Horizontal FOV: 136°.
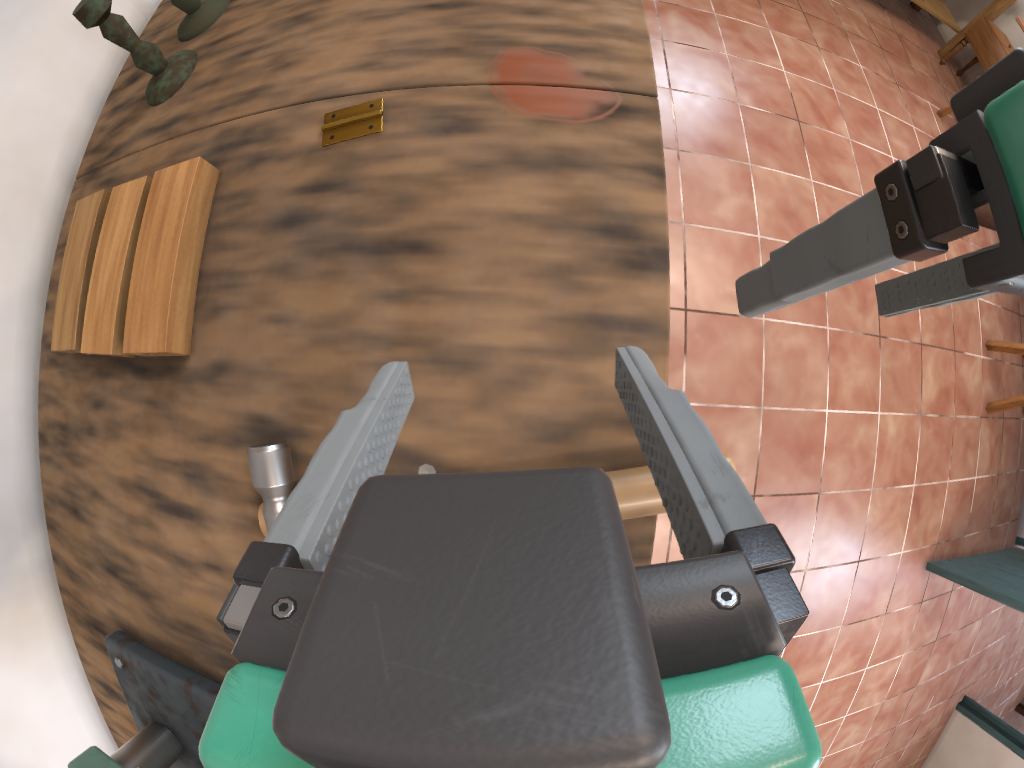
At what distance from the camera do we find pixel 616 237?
26.2 cm

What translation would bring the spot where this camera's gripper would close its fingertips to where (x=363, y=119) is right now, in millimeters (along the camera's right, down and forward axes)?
(-111, -194, 100)

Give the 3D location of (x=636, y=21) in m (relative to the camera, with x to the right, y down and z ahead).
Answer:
(0.106, -0.309, 0.265)

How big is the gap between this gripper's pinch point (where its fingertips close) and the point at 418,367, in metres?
0.113

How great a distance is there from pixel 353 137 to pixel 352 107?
3.1cm

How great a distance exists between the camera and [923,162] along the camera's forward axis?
53 millimetres

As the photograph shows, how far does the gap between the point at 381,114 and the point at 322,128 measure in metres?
0.048

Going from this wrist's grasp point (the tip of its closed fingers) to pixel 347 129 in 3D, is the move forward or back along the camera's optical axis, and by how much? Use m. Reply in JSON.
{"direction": "forward", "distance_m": 0.102}

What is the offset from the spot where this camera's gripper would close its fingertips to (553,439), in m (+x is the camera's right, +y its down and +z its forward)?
(0.025, 0.038, 0.091)

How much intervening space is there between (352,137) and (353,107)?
0.031 m

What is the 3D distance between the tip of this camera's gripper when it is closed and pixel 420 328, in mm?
117

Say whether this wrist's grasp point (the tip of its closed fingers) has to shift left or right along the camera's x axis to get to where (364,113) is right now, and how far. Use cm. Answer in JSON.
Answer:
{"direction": "left", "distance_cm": 11.1}

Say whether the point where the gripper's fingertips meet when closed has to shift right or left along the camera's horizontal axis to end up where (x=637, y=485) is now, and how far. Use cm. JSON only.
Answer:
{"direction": "right", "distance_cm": 7.1}

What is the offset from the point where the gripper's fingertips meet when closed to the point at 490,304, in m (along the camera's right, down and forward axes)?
(-0.013, -0.045, 0.095)

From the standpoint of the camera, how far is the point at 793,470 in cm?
110.0

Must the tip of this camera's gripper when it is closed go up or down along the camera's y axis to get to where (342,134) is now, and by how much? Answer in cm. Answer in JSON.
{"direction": "up", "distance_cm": 18.4}

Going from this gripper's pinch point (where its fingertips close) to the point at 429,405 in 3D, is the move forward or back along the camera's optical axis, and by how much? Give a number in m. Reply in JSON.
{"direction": "forward", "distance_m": 0.095}

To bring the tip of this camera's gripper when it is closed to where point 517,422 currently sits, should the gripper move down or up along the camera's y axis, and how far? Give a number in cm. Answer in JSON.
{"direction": "down", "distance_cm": 2.8}

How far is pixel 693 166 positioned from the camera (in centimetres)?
113.7

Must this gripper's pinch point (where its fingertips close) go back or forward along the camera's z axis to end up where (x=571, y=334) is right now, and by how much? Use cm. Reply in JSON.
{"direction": "forward", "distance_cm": 9.3}
